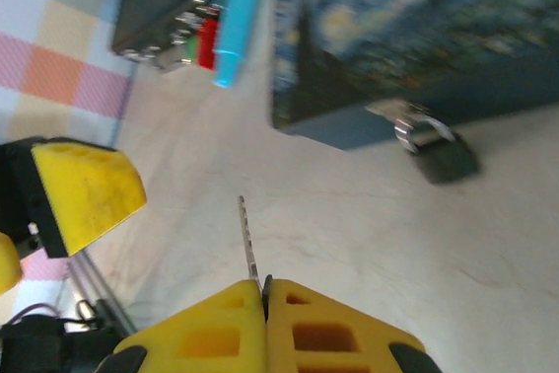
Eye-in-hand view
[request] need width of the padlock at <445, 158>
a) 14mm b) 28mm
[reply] b
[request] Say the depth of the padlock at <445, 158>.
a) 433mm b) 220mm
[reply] b
